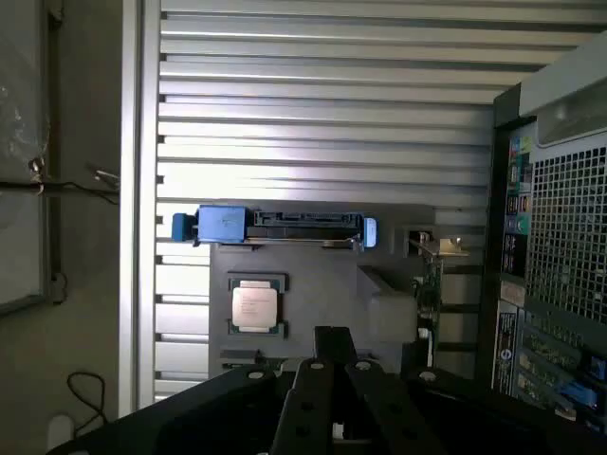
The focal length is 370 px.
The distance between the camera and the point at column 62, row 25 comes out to 121 cm.
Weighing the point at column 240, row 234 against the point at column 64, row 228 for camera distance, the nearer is the point at column 240, row 234.
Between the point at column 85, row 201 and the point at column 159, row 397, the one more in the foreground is the point at column 159, row 397.
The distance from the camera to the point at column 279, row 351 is 37 cm.
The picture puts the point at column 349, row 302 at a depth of 36 cm.
